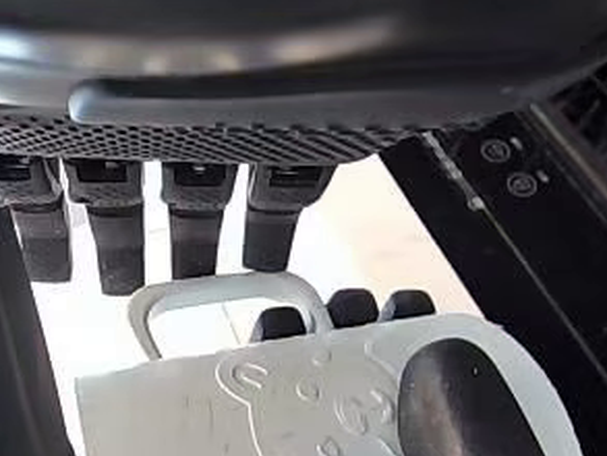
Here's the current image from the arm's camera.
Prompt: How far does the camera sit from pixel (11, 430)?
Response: Approx. 6.4 centimetres

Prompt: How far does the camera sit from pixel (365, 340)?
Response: Approx. 15.6 centimetres

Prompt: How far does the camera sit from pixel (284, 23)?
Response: Approx. 5.3 centimetres

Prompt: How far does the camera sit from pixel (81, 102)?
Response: Approx. 5.7 centimetres

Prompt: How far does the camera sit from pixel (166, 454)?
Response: Approx. 13.2 centimetres

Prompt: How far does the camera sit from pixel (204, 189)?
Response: Approx. 14.2 centimetres

